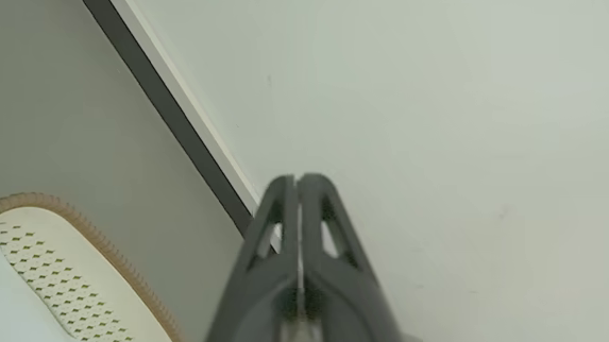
Operator: Along the viewing direction, how far away is pixel (106, 171)? (in inches) Answer in a sentence.
Robot: The depth is 27.3 inches.
Operator: What's the range from the camera to pixel (602, 198)? (in inches) Answer in a sentence.
Robot: That's 30.6 inches.
Operator: I'm trying to tell which is farther from the camera, pixel (408, 114) or pixel (50, 241). Answer in a sentence.
Robot: Pixel (408, 114) is deeper.
Operator: From this vantage point, how far off is pixel (589, 267)? (in inches) Answer in a sentence.
Robot: The depth is 34.0 inches.
Operator: Determine the distance from pixel (589, 267) to pixel (106, 171). (in inches) Answer in a sentence.
Robot: That's roughly 30.3 inches.
